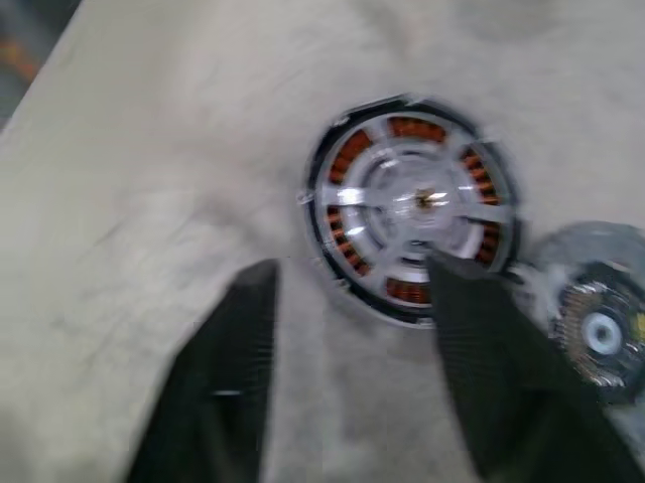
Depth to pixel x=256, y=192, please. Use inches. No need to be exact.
From where the picture was taken, pixel x=256, y=192 is about 7 in away.
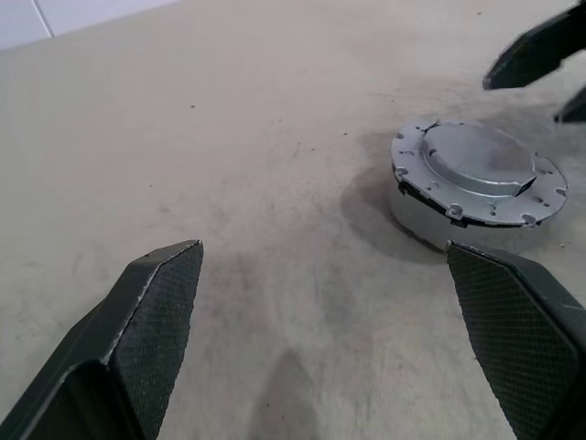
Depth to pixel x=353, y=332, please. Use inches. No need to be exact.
From where the picture was taken, pixel x=353, y=332 is about 7 in away.
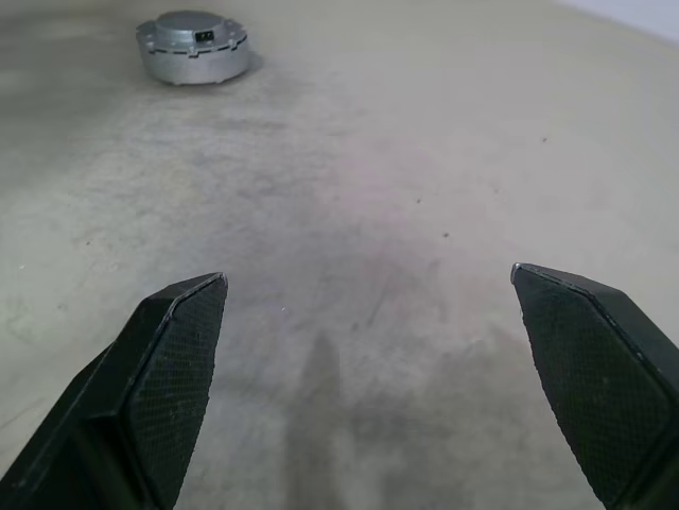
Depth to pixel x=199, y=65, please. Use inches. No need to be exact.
From where the picture was taken, pixel x=199, y=65 is about 13 in away.
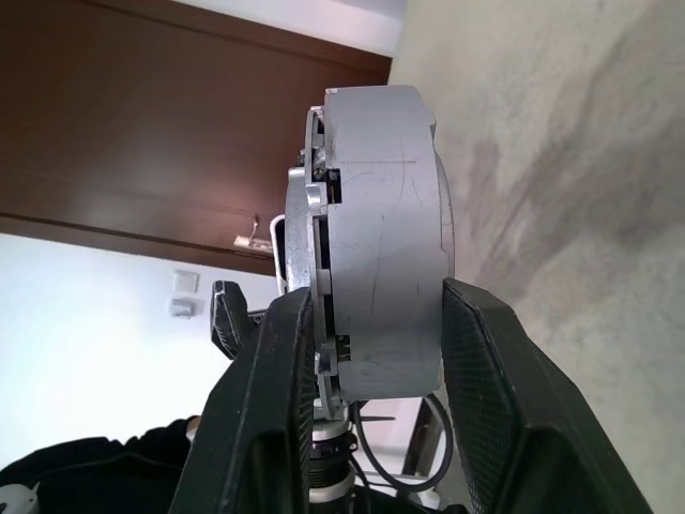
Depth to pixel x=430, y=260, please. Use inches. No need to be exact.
From where the picture was taken, pixel x=430, y=260 is about 4 in away.
